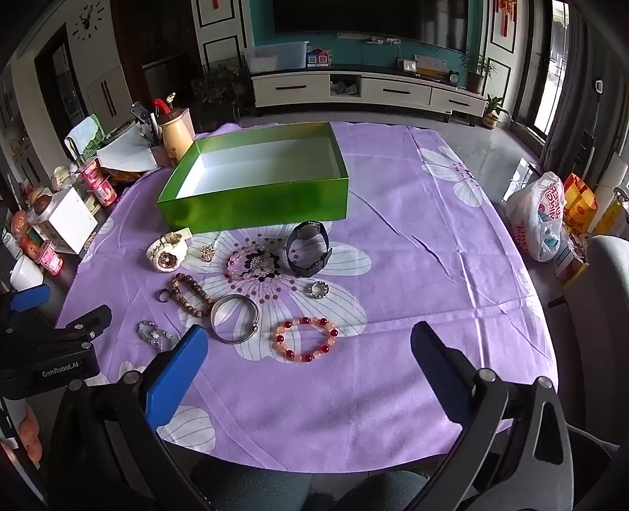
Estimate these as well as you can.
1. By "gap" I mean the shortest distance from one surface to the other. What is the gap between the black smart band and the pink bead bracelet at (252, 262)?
0.6 inches
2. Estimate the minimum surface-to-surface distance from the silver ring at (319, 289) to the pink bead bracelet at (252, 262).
1.7 inches
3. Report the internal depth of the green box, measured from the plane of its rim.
2.7 inches
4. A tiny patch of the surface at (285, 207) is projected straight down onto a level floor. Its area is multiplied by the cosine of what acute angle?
88 degrees
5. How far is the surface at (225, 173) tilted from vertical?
89 degrees
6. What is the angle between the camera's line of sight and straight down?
38 degrees
